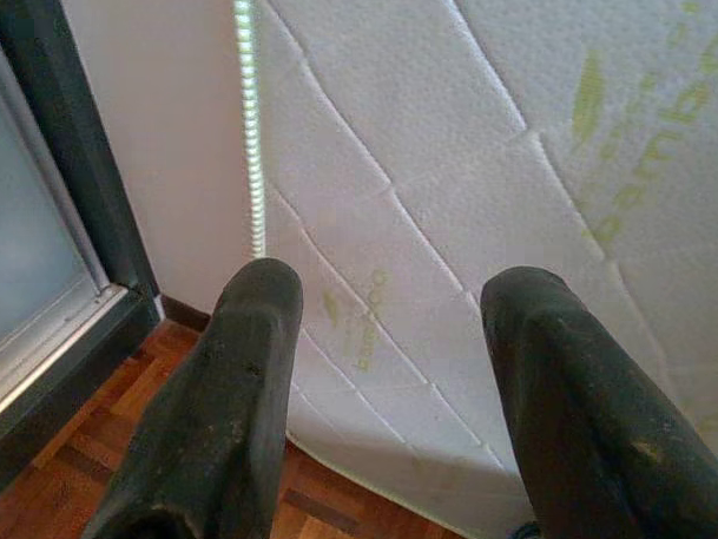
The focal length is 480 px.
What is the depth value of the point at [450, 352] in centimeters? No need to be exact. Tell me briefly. 44 cm or so.
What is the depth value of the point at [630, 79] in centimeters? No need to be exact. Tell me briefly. 23 cm or so.
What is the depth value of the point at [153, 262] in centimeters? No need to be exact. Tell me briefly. 81 cm or so.
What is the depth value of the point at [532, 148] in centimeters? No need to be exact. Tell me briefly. 28 cm or so.
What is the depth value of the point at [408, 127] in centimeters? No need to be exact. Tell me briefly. 30 cm or so.
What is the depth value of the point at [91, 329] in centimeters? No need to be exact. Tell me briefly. 79 cm or so.
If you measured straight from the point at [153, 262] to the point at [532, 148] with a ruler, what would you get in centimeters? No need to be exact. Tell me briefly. That's roughly 70 cm.
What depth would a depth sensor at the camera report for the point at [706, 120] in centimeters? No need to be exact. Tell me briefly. It's about 23 cm away.
